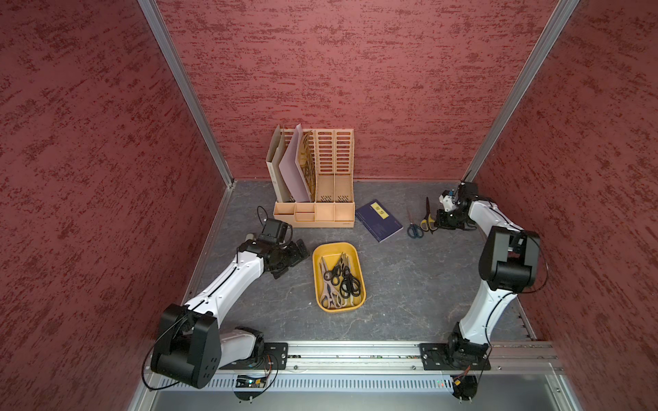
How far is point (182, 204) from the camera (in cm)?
90.2
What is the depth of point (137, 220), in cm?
70.2
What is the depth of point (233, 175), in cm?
125.7
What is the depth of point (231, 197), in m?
1.186
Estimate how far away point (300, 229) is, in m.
1.045
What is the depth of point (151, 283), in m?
0.755
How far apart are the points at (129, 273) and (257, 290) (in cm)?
37.1
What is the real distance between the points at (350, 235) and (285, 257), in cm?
36.6
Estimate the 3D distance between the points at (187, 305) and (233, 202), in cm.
76.0
